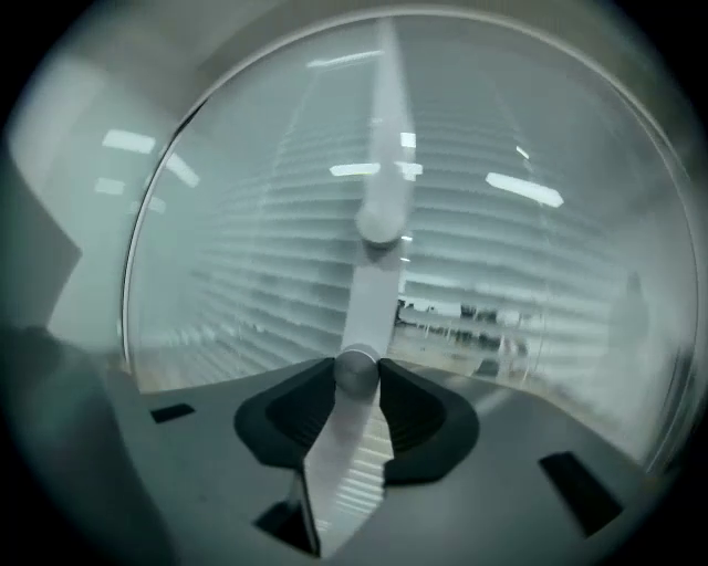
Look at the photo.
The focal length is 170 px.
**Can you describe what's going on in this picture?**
A fisheye view looks past two dark gripper fingers toward a large, clear, curved surface with a shiny rim. Pale slatted blinds and bright light patches show across it, and a light-coloured bar with round joints runs up the middle. The lower part of the view is a smooth grey surface with dark rectangular patches.

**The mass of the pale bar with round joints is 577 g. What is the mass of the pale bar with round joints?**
577 g

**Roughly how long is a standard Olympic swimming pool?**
50 metres

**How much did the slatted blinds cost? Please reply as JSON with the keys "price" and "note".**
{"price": null, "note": "The photo can't show what the blinds cost."}

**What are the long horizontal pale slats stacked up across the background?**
Window blinds

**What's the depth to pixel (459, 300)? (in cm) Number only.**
13.1

